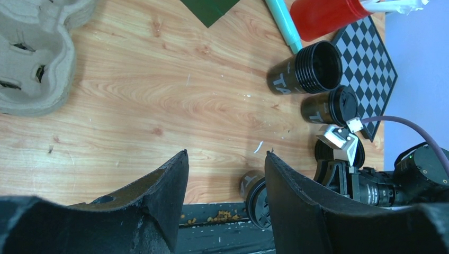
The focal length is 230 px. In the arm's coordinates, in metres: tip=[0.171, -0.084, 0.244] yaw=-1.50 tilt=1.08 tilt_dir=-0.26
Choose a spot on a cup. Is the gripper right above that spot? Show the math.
Cup: pixel (309, 72)
Spot straight below the gripper: (145, 151)
Gap right in the image: about 0.235 m
Gap up in the image: about 0.136 m
Image right, in the arm's axes = (cos(yaw), sin(yaw)) = (cos(-1.50), sin(-1.50)) = (0.071, -0.997)
Image up, in the arm's axes = (-sin(yaw), cos(yaw)) = (0.997, 0.071)
Move = gap right * image right + gap up * image up = 0.235 * (0.071, -0.997) + 0.136 * (0.997, 0.071) = (0.152, -0.225) m
New position = tip + move = (0.171, -0.084) + (0.152, -0.225) = (0.323, -0.309) m
Length of the move = sqrt(0.152^2 + (-0.225)^2) = 0.272 m
Lined up (within 0.02 m)? 0.272 >= 0.02, so no
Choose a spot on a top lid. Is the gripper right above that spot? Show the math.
Top lid: pixel (343, 102)
Spot straight below the gripper: (145, 151)
Gap right in the image: about 0.369 m
Gap up in the image: about 0.103 m
Image right, in the arm's axes = (cos(yaw), sin(yaw)) = (cos(-1.50), sin(-1.50)) = (0.071, -0.997)
Image up, in the arm's axes = (-sin(yaw), cos(yaw)) = (0.997, 0.071)
Move = gap right * image right + gap up * image up = 0.369 * (0.071, -0.997) + 0.103 * (0.997, 0.071) = (0.129, -0.361) m
New position = tip + move = (0.171, -0.084) + (0.129, -0.361) = (0.300, -0.445) m
Length of the move = sqrt(0.129^2 + (-0.361)^2) = 0.383 m
Lined up (within 0.02 m)? 0.383 >= 0.02, so no
